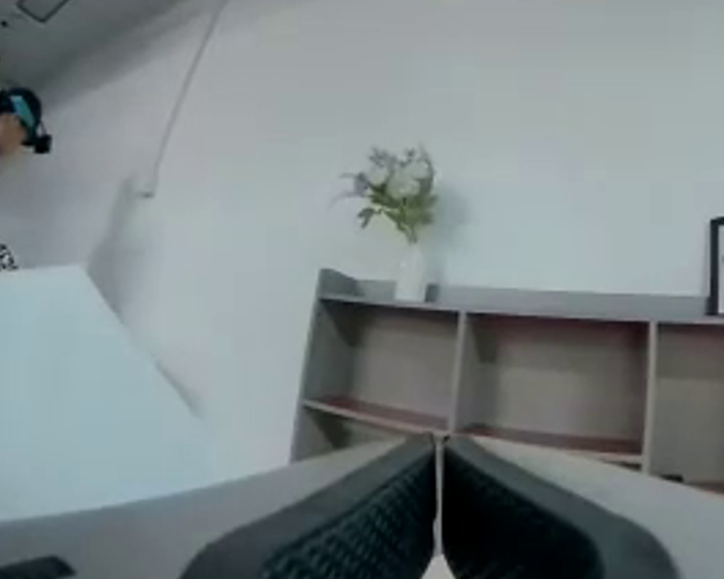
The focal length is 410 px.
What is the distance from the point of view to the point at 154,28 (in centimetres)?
208.7

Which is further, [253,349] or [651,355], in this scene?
[253,349]

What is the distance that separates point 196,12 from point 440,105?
168.4 cm

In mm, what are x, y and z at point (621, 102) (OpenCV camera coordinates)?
(577, -411, 755)

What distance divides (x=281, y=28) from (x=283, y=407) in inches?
53.20

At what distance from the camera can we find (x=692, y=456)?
59.4 cm

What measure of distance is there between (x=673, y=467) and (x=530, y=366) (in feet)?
1.081

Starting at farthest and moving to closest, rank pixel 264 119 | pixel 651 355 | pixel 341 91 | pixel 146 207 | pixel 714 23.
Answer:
pixel 146 207 > pixel 264 119 > pixel 341 91 > pixel 714 23 > pixel 651 355

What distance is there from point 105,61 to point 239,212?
214.4 centimetres

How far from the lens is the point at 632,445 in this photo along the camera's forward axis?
60.5 cm

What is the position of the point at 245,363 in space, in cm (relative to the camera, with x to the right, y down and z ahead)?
(-32.0, 20.5, 115.2)

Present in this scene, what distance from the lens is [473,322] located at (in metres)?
0.751

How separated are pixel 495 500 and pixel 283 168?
1.241 m

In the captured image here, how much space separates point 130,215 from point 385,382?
52.90 inches

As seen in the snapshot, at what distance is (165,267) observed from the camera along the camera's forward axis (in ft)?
4.694

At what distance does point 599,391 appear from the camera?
0.696 metres

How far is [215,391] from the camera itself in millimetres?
1195

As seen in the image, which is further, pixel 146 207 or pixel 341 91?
pixel 146 207

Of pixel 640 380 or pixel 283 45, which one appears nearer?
pixel 640 380

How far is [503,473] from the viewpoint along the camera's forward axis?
0.288ft

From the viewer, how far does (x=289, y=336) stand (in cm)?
109.3

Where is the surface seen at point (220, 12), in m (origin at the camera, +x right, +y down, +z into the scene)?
(-0.724, -1.294, 1.716)

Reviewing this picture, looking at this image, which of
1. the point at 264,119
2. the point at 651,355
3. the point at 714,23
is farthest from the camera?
the point at 264,119
